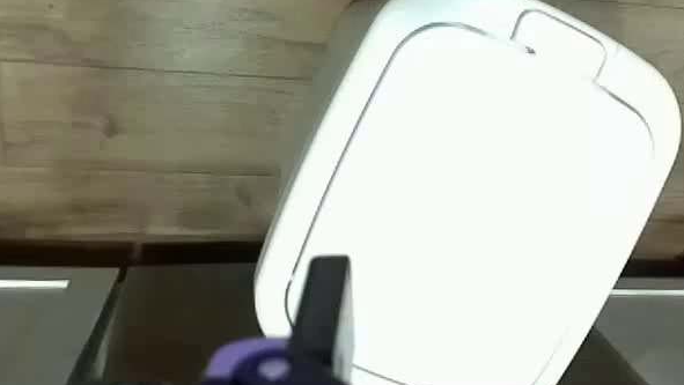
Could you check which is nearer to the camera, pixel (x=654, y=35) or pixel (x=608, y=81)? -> Pixel (x=608, y=81)
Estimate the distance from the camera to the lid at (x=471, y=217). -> 74.4 cm
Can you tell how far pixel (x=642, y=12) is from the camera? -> 130.1 cm
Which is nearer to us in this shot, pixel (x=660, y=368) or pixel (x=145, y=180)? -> Pixel (x=660, y=368)
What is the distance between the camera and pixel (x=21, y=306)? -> 106.8 cm
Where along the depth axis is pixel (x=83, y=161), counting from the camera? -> 129.1 cm
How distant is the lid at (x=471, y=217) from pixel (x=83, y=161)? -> 73.7 cm
